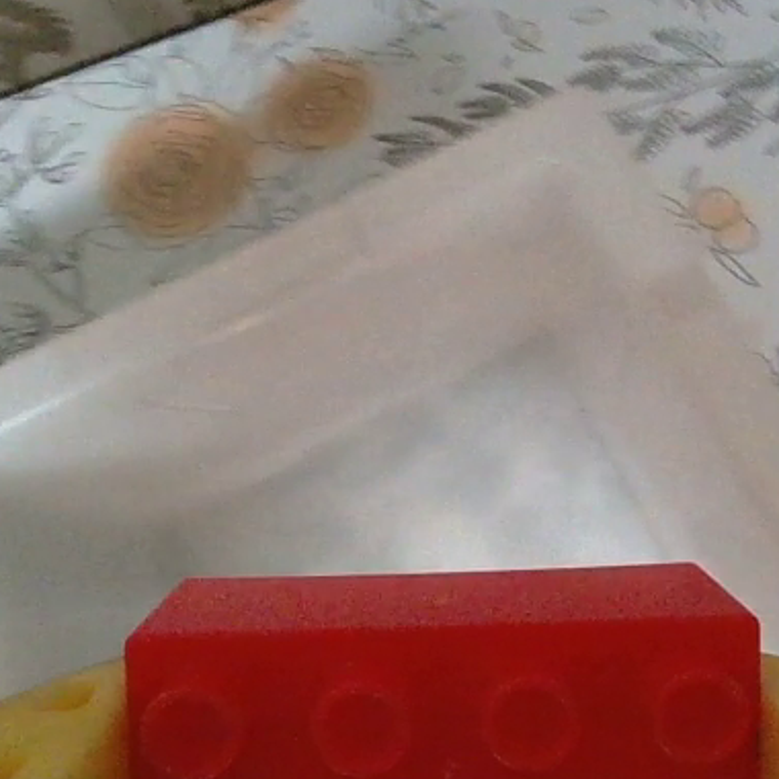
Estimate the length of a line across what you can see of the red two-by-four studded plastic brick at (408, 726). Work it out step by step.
Real size ≈ 5.7 cm
Opposite edges: (130, 726), (755, 726)
Size in the image = 755 − 130 = 625 px
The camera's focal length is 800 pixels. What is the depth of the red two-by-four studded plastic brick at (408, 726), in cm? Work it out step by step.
Depth = focal length × real size ÷ size in the image = 800 × 5.7 ÷ 625 = 7.3 cm
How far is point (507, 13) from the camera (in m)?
0.208
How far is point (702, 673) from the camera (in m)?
0.072
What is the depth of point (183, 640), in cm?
7.3
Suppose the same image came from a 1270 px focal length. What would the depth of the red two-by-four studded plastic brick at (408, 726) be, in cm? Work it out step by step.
Depth = focal length × real size ÷ size in the image = 1270 × 5.7 ÷ 625 = 11.6 cm
